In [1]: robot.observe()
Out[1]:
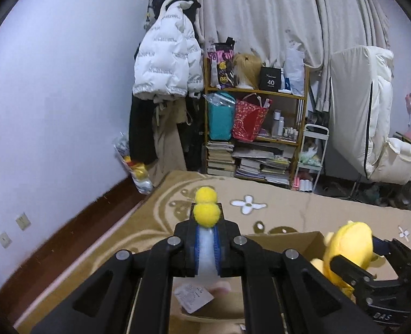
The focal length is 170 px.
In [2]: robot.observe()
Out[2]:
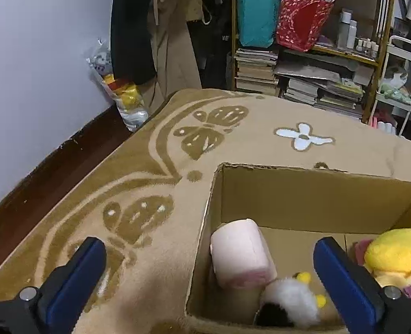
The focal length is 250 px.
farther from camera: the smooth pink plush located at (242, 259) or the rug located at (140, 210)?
rug

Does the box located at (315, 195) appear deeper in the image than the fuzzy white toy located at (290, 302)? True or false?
True.

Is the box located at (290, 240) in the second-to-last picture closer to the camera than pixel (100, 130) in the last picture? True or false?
True.

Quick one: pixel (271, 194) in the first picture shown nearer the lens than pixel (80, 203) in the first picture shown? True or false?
True.

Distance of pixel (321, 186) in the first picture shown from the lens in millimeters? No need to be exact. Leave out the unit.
1237

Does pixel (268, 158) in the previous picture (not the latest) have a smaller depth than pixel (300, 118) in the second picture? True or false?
False.

